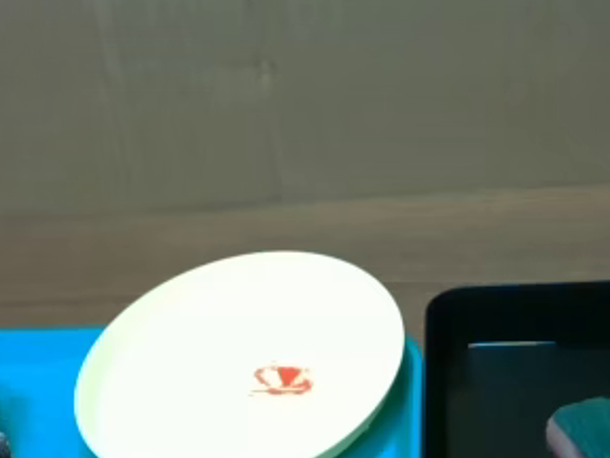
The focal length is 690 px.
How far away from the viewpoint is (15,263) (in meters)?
0.622

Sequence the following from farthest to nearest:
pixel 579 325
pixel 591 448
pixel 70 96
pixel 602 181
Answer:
pixel 70 96
pixel 602 181
pixel 579 325
pixel 591 448

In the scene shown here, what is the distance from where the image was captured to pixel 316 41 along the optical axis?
1.950 feet

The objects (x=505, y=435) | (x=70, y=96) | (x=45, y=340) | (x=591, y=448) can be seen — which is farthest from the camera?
(x=70, y=96)

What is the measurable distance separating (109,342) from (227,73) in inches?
11.57

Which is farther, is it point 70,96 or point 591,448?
point 70,96

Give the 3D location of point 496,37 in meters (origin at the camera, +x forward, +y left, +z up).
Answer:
(0.562, -0.161, 0.160)

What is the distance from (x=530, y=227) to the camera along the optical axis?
0.539m

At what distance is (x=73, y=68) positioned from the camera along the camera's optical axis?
0.650 metres

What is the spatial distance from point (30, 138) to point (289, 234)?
289 mm

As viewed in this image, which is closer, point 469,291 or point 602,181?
point 469,291

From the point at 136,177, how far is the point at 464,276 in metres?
0.353

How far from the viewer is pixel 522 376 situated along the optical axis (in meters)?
0.375

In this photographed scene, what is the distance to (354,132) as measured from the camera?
2.042 ft

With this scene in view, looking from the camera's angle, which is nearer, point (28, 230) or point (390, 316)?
point (390, 316)

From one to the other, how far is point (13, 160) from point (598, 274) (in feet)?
1.835

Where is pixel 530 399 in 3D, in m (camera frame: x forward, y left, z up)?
(0.357, -0.119, -0.090)

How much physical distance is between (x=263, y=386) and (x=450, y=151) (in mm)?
312

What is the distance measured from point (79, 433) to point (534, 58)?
0.444 m

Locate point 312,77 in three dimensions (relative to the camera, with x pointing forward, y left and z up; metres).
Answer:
(0.609, -0.008, 0.134)

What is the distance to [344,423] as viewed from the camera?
0.346 meters

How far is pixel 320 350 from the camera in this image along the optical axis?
407 millimetres

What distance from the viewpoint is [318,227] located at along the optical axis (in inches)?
23.55
